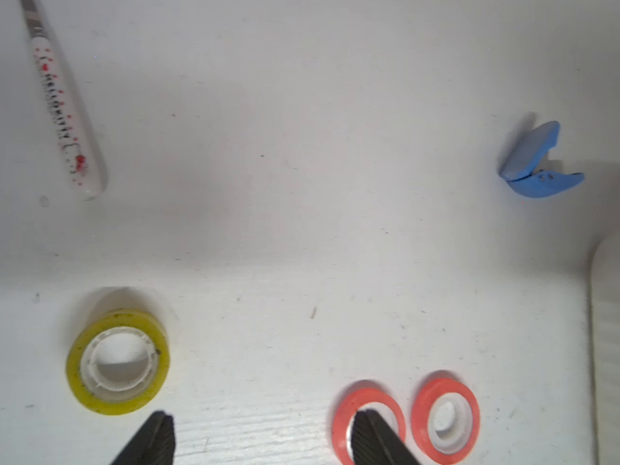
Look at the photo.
the blue clip left-right offset relative to the gripper (centimetres): right 21.1
hand-cam up/down offset from the gripper axis to the blue clip (centimetres): up 1.3
fingertip approach distance the red tape roll at <368, 395> (centimetres): 8.5
axial distance tip to the blue clip (centimetres): 17.6
